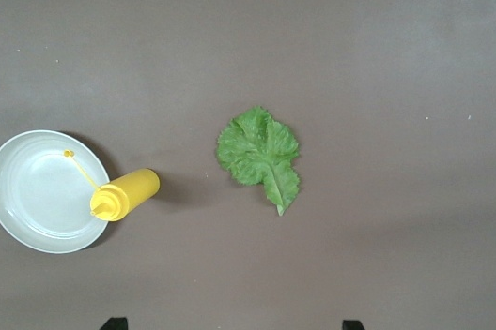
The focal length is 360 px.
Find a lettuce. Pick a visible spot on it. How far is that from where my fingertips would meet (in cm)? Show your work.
Where the fingertips would meet: pixel (238, 328), depth: about 16.4 cm
Lettuce: pixel (260, 153), depth: about 55.7 cm
Ahead = object depth - fingertip depth = 55.7 - 16.4 = 39.3 cm
Right of the fingertips: about 0.8 cm
Down from the fingertips: about -12.6 cm
Total distance = sqrt(ahead^2 + right^2 + down^2) = sqrt(39.3^2 + 0.8^2 + (-12.6)^2) = 41.3 cm
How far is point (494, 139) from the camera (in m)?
0.560
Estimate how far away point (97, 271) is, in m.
0.623
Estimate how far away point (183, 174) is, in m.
0.583
